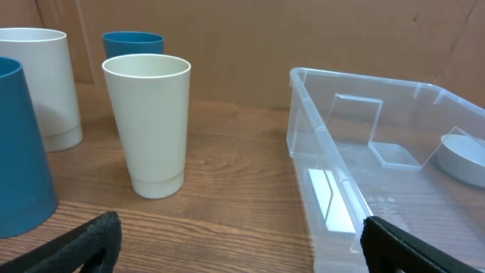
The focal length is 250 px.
1. Horizontal alignment with the blue cup at (27, 194) requires moving which way, left or right?
Left
2. Would the gripper still be short of the blue cup at (27, 194) after advancing 0.069 m in the direction it points? Reply YES or NO.
YES
